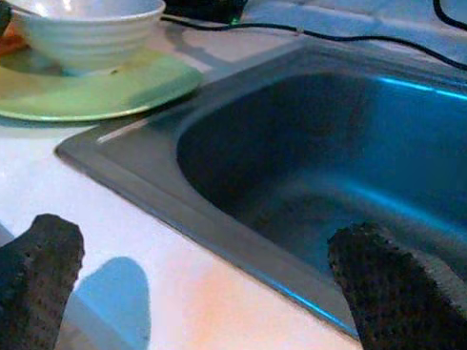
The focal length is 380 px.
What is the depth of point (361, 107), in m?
0.466
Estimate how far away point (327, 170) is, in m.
0.515
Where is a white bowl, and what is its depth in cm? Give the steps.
Position in the image: (111, 23)
Opposite edges: (20, 30), (151, 30)
Size in the image = 151 - 20 = 131 px
True size ≈ 11.9 cm
Depth = focal length · true size / size in the image = 380 · 11.9 / 131 = 34.5 cm
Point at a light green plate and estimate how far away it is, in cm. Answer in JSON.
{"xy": [22, 85], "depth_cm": 35.3}
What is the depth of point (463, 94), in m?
0.412
